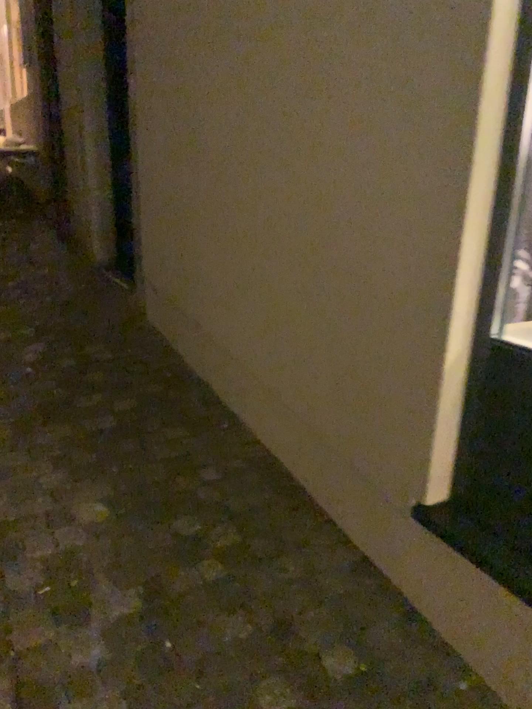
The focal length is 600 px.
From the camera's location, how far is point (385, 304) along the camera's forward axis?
5.24 feet

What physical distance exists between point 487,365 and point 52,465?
1.55 m

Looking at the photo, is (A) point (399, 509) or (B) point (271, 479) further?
(B) point (271, 479)

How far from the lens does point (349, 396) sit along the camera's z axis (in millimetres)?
1795

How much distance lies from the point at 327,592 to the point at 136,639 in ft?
1.74

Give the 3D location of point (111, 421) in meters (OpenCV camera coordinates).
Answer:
(-0.64, 0.31, 2.46)

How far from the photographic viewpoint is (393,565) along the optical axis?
5.54ft

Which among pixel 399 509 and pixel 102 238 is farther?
pixel 102 238

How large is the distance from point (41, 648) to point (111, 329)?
82.8 inches

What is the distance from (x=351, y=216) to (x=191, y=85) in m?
1.28

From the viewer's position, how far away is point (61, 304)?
373cm

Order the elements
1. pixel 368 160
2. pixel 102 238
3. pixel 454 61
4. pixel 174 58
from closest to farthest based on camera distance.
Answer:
pixel 454 61 < pixel 368 160 < pixel 174 58 < pixel 102 238

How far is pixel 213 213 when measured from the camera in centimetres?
251

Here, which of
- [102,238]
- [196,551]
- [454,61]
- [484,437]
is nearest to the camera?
[454,61]

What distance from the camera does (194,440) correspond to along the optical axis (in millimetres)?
2367

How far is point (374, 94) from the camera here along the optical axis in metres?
1.52

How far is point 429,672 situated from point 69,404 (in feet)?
5.77

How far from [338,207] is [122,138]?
307 centimetres

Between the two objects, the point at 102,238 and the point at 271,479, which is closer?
the point at 271,479

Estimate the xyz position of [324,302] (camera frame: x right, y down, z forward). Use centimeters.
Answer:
(19, -14, 186)

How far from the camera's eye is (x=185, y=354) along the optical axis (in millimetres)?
2994

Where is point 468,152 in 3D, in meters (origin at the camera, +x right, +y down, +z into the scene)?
(0.44, -0.42, 1.28)

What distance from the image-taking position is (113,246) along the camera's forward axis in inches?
182
